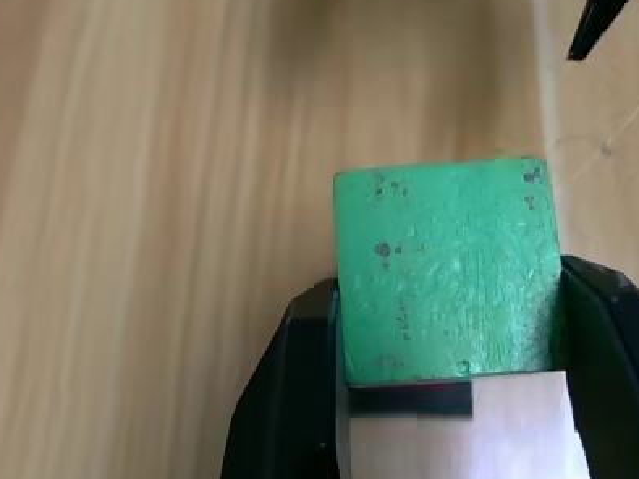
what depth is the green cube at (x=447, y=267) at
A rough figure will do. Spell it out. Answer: twelve centimetres
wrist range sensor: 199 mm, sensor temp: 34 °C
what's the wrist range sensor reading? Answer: 199 mm
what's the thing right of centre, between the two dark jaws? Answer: It's a green block with scuffed, chipped paint.
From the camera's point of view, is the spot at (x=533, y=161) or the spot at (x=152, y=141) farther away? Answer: the spot at (x=152, y=141)
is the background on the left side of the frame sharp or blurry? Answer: It's blurry, with the grain lines looking soft.
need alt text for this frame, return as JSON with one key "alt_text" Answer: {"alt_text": "Close-up of a worn green block between two black gripper jaws, above a light wood-grain surface."}
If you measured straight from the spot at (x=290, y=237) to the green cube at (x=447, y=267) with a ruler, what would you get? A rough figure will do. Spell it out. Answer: fourteen centimetres
